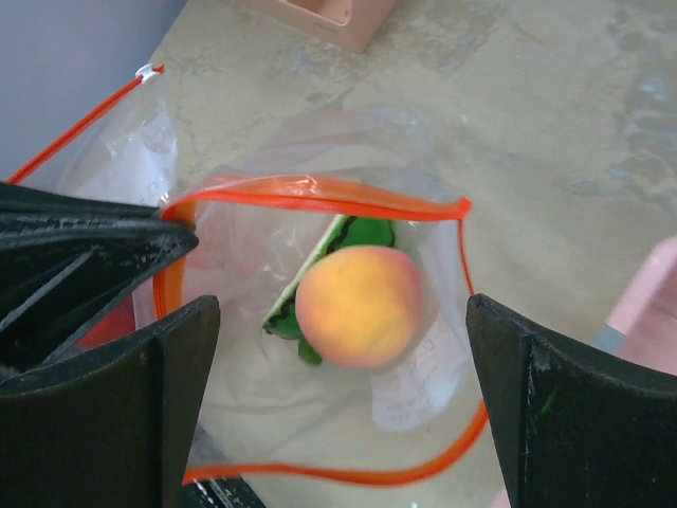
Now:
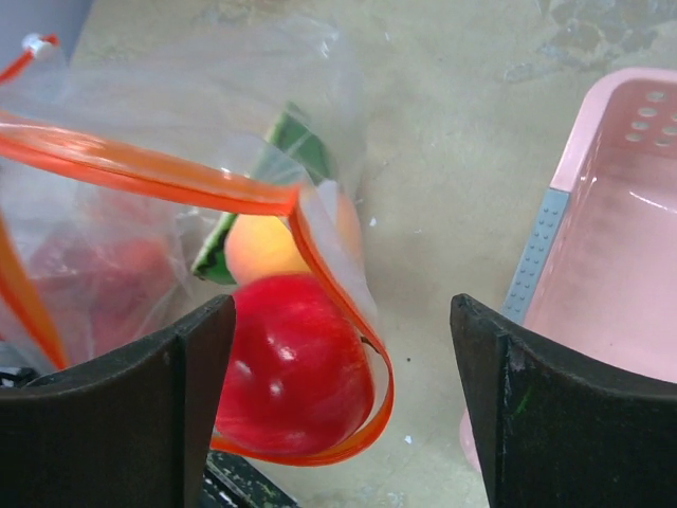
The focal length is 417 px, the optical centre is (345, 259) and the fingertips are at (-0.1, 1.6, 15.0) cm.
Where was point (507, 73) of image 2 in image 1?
[572, 184]
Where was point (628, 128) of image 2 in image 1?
out of view
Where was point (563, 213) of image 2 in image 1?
[614, 351]
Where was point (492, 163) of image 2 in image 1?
[543, 265]
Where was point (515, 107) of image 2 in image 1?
[575, 218]
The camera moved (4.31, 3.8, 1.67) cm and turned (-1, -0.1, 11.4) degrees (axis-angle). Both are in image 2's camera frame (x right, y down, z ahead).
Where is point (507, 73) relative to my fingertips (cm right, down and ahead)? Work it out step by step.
Same point in image 1: (572, 184)
Lens distortion: small
With the camera's turn undone = (572, 184) rotated by (1, 0.1, -11.4) degrees = (554, 133)
Disparity in y = 133 - 73 = 60 px
Pixels from centre = 133 - 259 = -126 px
Depth = (focal length * move down - pixels from centre * move ahead) / disparity = (417 * 3.8 - (-126) * 1.67) / 60 = (1584.6 - (-210.42)) / 60 = 1795.02 / 60 = 29.9 cm
Right of the camera ~ 11.7 cm
Down from the camera ~ -13.5 cm
From the fingertips = (right, down, depth) - fingertips = (11.7, -13.5, 29.9) - (-0.1, 1.6, 15.0) = (11.8, -15.1, 14.9) cm
Would the fingertips close on that exact spot? no
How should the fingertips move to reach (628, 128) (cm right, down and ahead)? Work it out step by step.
Same point in image 1: out of view, so can't triangulate
Estimated depth ~ 22.7 cm
Right of the camera ~ 15.7 cm
Down from the camera ~ -7.2 cm
From the fingertips = (right, down, depth) - fingertips = (15.7, -7.2, 22.7) - (-0.1, 1.6, 15.0) = (15.8, -8.8, 7.7) cm
Would the fingertips close on that exact spot? no
